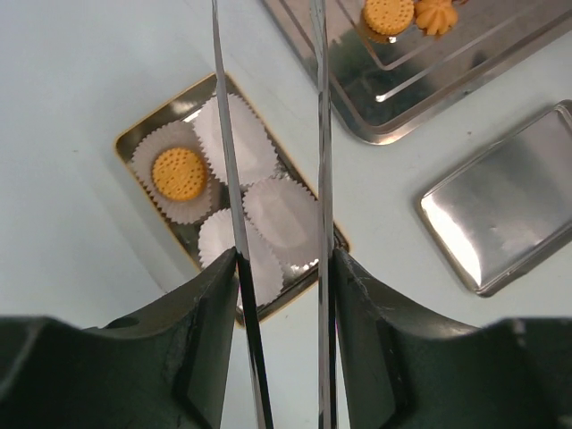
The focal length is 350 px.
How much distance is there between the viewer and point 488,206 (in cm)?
34.7

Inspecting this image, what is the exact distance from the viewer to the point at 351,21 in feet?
1.138

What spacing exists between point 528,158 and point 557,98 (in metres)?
0.072

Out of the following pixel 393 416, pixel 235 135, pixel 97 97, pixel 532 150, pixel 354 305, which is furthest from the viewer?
pixel 532 150

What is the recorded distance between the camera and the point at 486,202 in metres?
0.347

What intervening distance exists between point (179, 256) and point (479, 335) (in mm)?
312

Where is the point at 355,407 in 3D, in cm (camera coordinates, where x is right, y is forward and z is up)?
(1.9, 10.0, -5.4)

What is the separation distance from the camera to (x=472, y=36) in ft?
1.164

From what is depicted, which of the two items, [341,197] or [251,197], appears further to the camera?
[341,197]

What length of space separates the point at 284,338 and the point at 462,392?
11.78 inches

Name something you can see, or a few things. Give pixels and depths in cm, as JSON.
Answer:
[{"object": "gold box", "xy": [161, 109], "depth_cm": 29.0}, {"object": "small steel lid", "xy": [500, 210], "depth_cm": 34.8}]

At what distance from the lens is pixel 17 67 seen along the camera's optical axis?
1.063 ft

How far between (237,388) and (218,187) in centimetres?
18.7

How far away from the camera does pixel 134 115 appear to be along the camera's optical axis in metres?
0.329

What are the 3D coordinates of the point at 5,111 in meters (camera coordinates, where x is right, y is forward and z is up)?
(-0.263, 0.322, 0.099)

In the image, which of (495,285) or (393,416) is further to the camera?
(495,285)

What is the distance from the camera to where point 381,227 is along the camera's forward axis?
0.340 metres

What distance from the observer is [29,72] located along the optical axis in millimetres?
325
